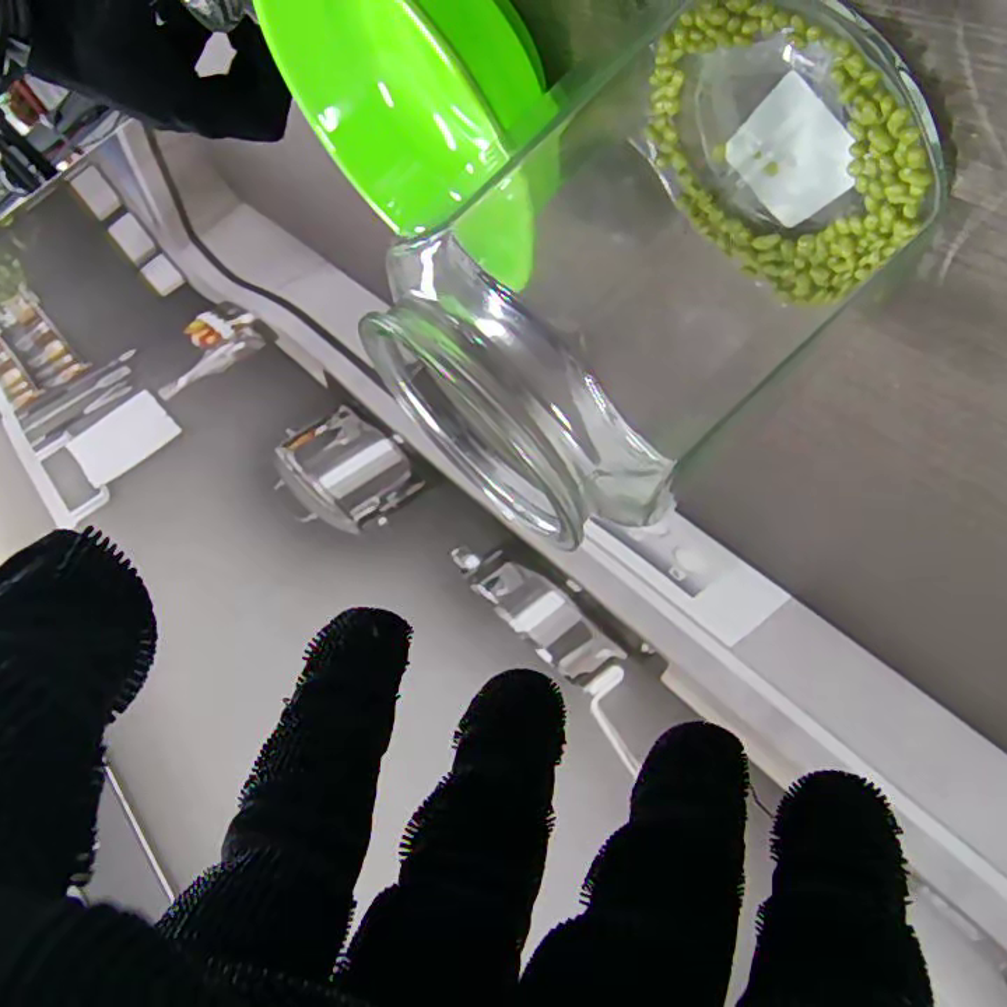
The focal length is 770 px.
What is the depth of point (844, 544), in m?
0.404
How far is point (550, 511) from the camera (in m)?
0.220
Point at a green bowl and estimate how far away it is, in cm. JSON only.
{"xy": [453, 93], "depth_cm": 29.1}
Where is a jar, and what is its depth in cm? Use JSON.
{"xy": [722, 193], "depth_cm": 26.3}
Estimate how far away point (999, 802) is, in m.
0.407
